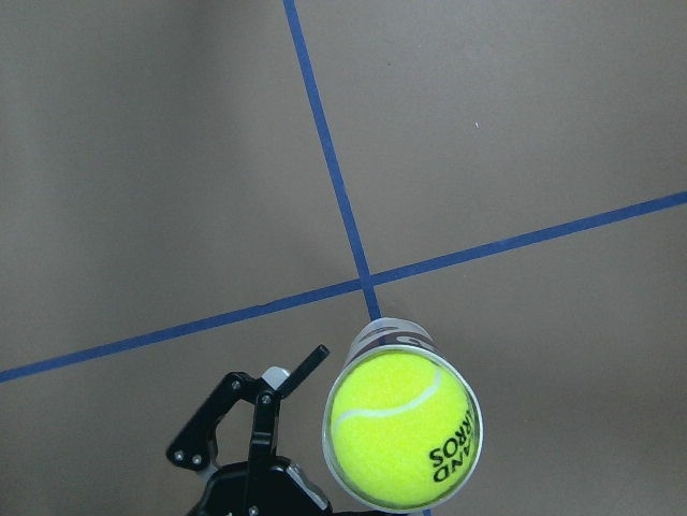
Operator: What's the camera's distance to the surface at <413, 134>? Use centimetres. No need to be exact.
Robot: 45
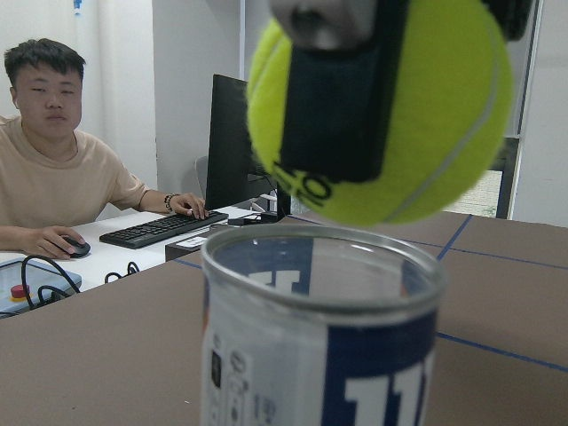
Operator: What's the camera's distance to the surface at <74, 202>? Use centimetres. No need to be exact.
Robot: 129
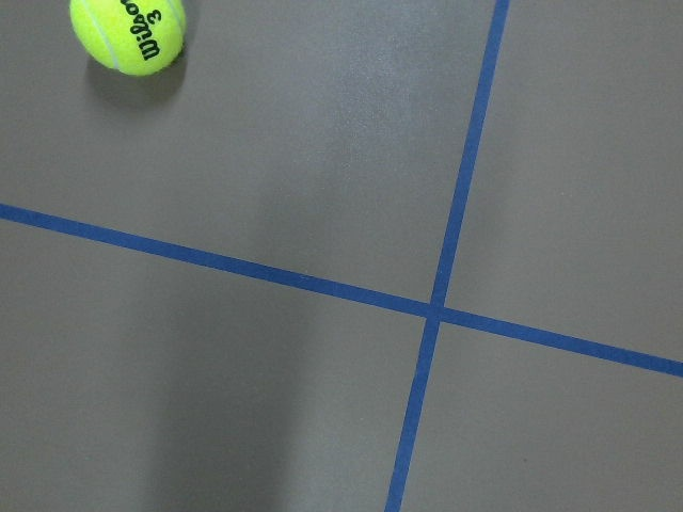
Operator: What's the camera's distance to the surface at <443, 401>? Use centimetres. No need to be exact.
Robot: 34
